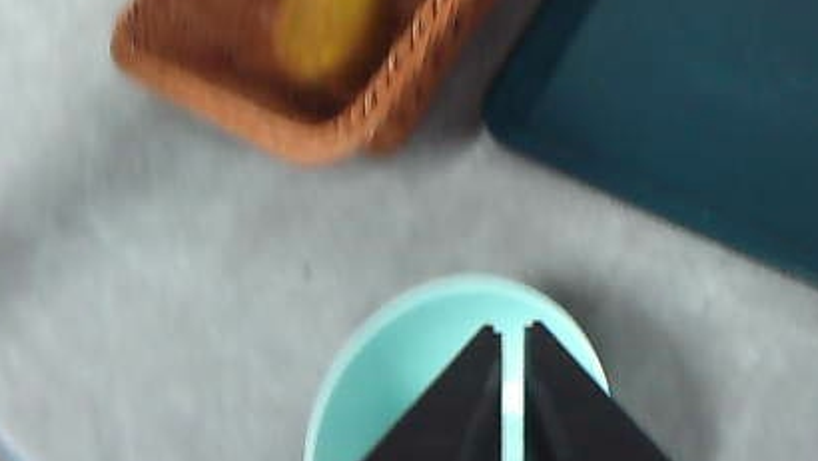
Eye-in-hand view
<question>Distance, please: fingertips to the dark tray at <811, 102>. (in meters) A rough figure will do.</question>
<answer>0.30 m</answer>
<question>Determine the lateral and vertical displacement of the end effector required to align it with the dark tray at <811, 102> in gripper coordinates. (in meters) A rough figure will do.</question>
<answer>0.13 m to the right; 0.05 m down</answer>
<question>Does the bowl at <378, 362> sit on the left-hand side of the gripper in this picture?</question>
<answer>yes</answer>
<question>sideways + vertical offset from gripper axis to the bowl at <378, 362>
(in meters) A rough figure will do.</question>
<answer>0.05 m to the left; 0.14 m down</answer>
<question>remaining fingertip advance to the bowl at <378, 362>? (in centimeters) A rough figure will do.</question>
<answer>20 cm</answer>
